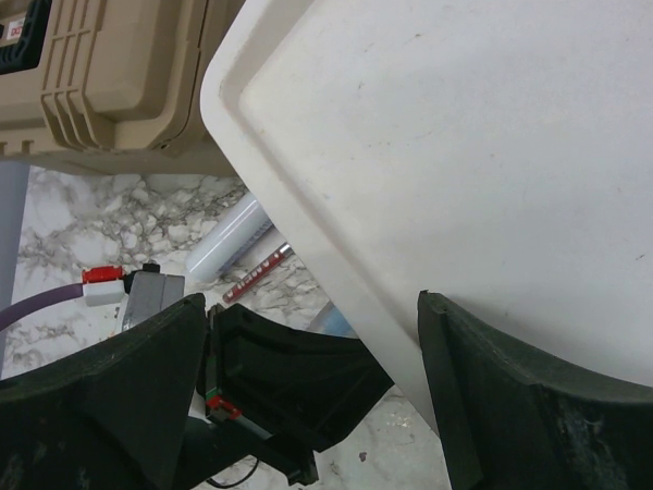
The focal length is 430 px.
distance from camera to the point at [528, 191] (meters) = 0.140
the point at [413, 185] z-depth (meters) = 0.160
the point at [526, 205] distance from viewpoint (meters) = 0.140
